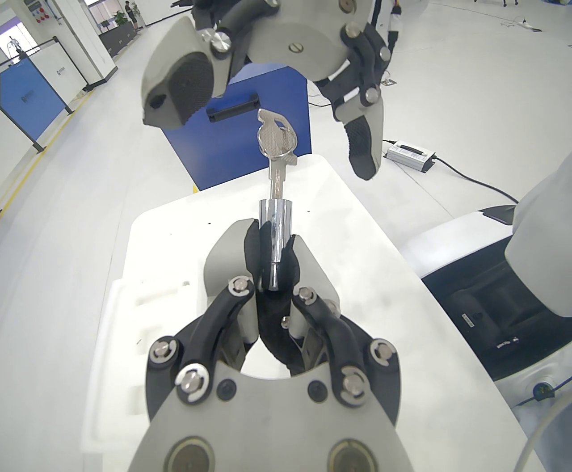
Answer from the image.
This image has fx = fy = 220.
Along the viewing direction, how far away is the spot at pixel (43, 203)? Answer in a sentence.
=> The spot at pixel (43, 203) appears at a camera distance of 208 cm.
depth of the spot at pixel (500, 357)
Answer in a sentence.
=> Relative to the camera, the spot at pixel (500, 357) sits at a depth of 52 cm.
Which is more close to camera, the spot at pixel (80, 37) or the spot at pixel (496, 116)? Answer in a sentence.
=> Comparing the spot at pixel (80, 37) and the spot at pixel (496, 116), the smaller distance from the camera belongs to the spot at pixel (496, 116).
